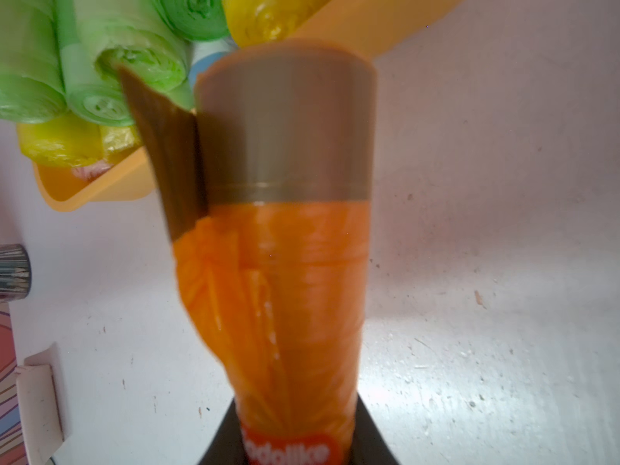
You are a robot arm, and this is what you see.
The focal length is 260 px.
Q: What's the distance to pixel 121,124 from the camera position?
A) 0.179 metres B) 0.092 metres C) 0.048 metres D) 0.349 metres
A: A
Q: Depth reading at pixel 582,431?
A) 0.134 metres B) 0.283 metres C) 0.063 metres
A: A
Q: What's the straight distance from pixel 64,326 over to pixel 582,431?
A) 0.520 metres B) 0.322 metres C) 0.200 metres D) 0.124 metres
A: A
